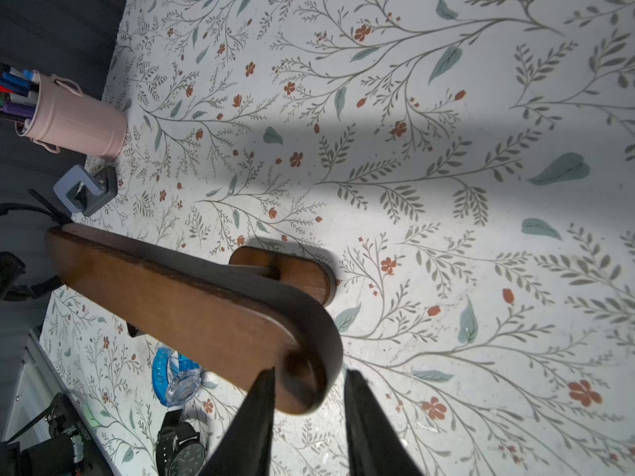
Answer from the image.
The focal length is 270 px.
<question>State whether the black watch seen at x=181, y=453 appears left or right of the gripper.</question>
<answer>Confirmed: left.</answer>
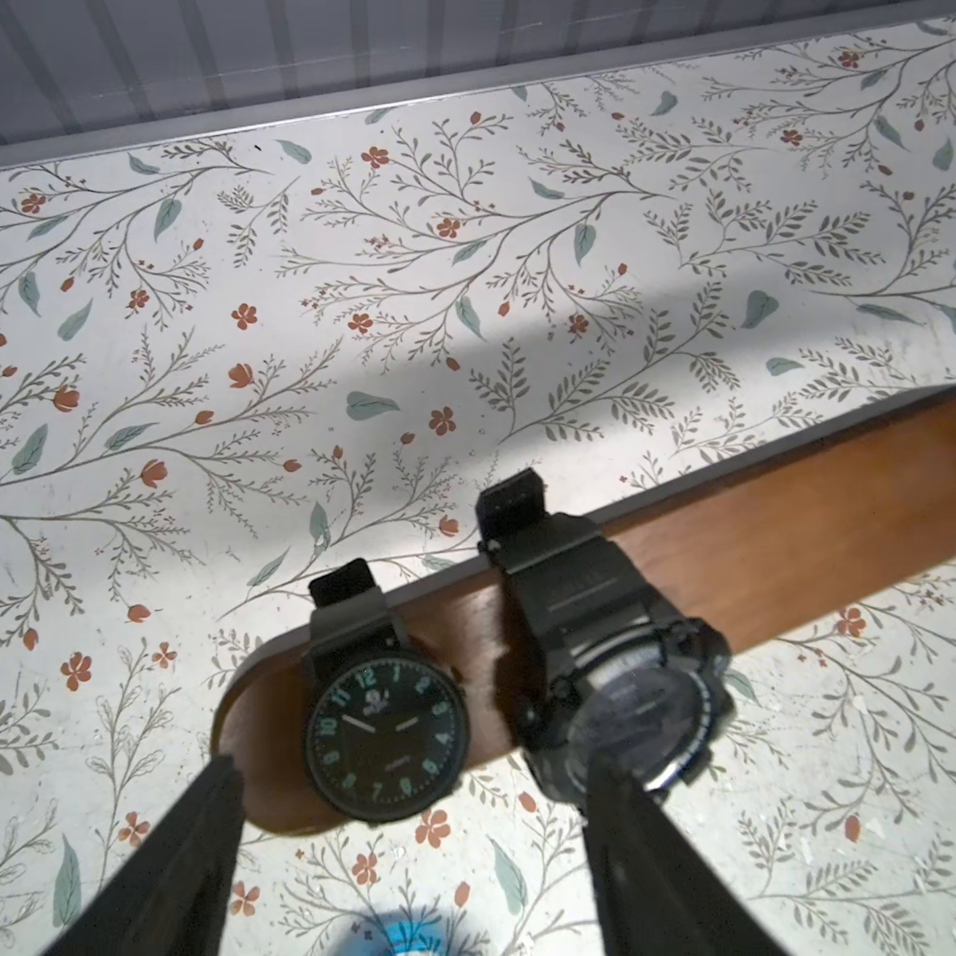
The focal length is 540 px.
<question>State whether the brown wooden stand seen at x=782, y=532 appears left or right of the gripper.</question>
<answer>Confirmed: right.</answer>
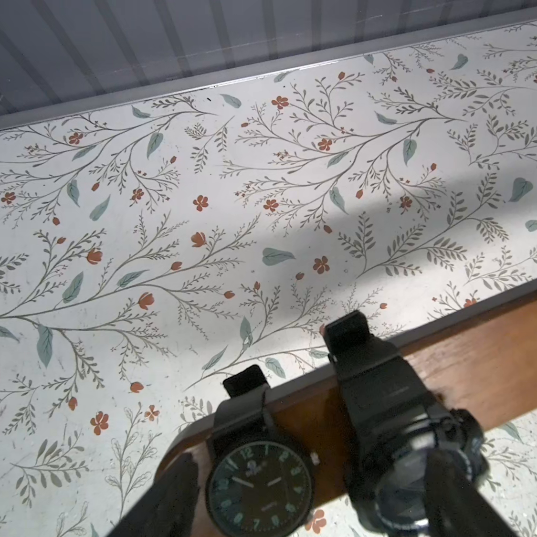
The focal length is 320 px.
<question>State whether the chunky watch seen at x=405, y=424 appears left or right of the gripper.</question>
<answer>Confirmed: right.</answer>
